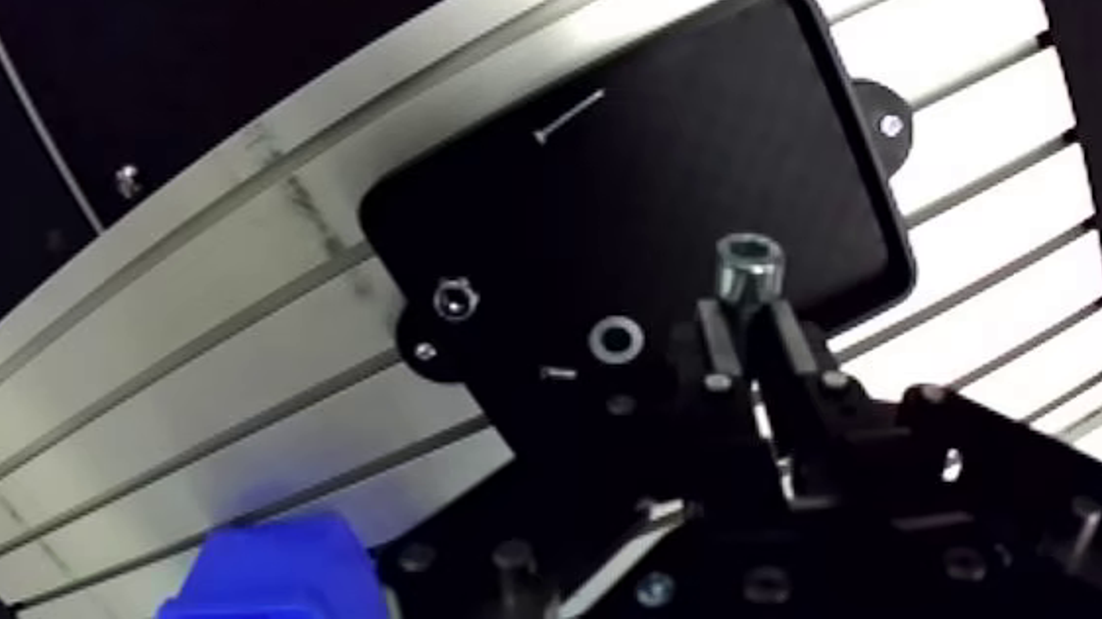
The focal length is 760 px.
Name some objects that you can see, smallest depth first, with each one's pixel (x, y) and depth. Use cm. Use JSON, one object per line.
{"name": "small silver screw", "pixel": [455, 300], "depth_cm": 31.4}
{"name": "metal washer", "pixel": [597, 347], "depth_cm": 32.9}

